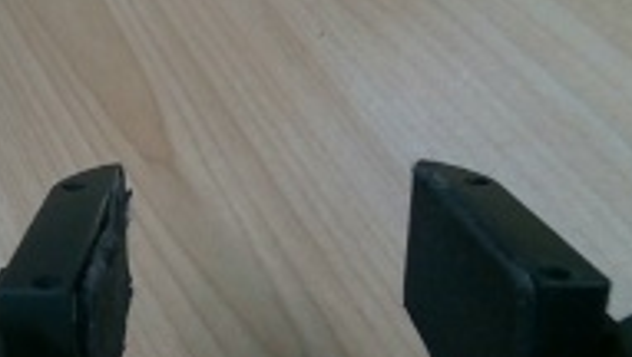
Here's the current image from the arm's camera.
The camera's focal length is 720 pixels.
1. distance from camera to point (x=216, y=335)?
0.130 metres
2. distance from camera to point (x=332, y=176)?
0.144 metres
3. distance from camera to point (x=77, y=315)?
0.068 metres
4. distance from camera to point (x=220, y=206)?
0.142 metres
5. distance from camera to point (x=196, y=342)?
0.130 metres
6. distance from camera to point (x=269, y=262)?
0.136 metres
